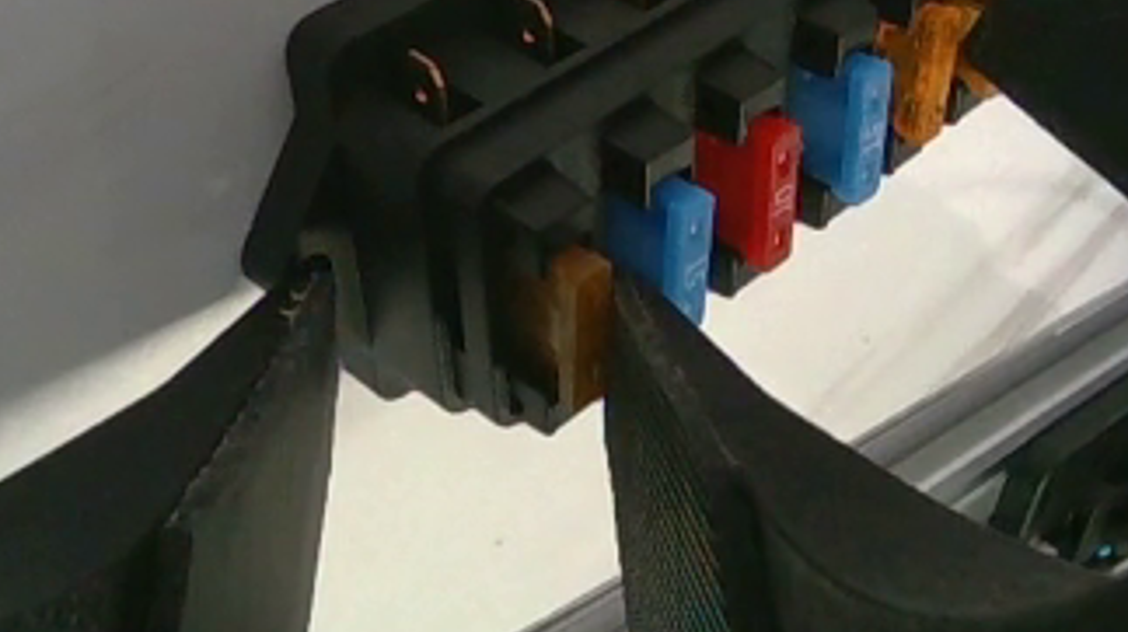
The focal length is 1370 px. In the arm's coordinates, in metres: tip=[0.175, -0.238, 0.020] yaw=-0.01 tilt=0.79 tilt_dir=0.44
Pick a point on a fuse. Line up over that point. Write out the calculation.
Fuse: at (752, 179)
Where the gripper would land: (410, 289)
Error right in the picture ≈ 0.036 m
Error up in the picture ≈ 0.006 m
Picture right, in the arm's axes = (cos(yaw), sin(yaw)) = (cos(-0.01), sin(-0.01)) = (1.000, -0.010)
Picture up, in the arm's axes = (-sin(yaw), cos(yaw)) = (0.010, 1.000)
Move = error right × picture right + error up × picture up = 0.036 × (1.000, -0.010) + 0.006 × (0.010, 1.000) = (0.036, 0.006) m
New position = tip + move = (0.175, -0.238) + (0.036, 0.006) = (0.211, -0.232) m
Distance to move = √(0.036² + 0.006²) = 0.036 m
Lined up already (within 0.02 m)? 0.036 ≥ 0.02, so no
